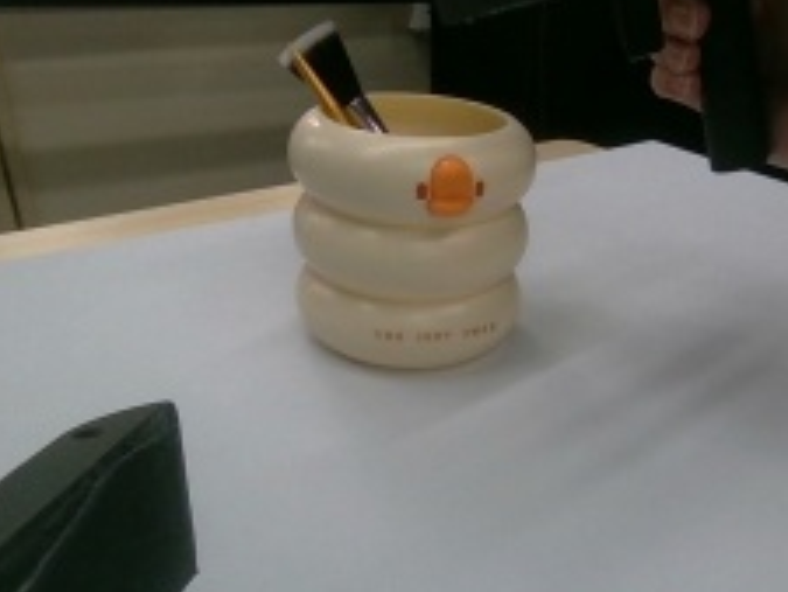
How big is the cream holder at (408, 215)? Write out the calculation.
Actual size ≈ 9.6 cm
Edges: (295, 231), (527, 231)
Apparent size = 527 - 295 = 232 px
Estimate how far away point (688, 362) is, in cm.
35.1
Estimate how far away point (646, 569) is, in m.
0.237
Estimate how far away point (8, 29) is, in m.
1.267
